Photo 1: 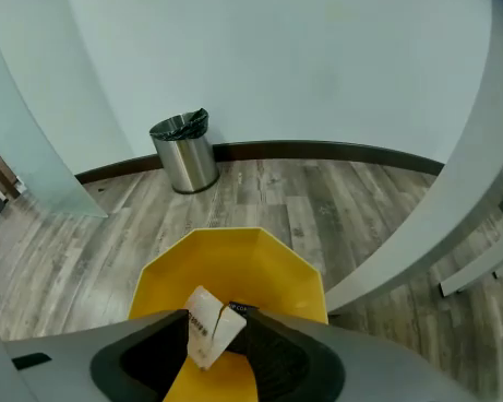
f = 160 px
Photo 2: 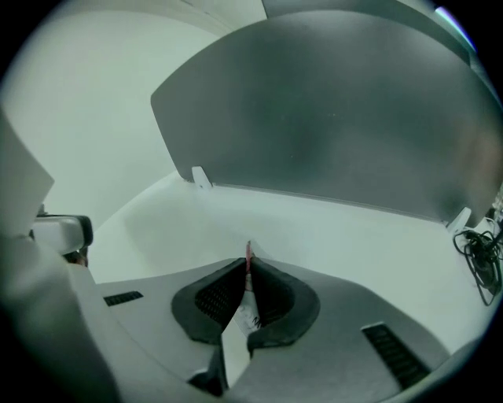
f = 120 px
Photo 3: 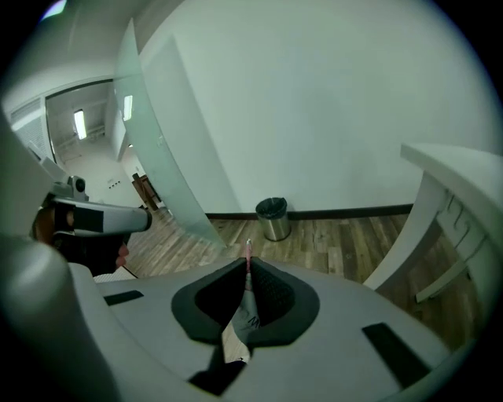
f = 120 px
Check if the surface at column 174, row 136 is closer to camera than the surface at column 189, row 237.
yes
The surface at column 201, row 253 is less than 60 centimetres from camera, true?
no
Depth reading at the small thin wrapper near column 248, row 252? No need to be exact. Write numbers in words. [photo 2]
fourteen centimetres
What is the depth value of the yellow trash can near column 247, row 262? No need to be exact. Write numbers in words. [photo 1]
twenty-six centimetres
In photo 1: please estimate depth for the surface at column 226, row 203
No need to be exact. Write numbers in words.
sixty-six centimetres
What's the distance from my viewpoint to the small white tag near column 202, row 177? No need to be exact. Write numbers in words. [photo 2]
twenty-six centimetres
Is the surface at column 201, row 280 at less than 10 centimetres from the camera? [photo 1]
no
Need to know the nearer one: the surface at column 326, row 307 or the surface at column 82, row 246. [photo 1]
the surface at column 326, row 307
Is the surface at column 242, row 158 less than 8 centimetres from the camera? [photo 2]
no
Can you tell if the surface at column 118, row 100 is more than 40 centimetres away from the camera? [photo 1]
yes
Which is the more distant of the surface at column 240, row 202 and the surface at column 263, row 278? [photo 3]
the surface at column 240, row 202
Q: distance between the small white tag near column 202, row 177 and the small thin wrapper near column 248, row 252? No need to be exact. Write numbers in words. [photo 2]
twenty centimetres
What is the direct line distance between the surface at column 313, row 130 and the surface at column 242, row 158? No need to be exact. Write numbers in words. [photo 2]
eleven centimetres
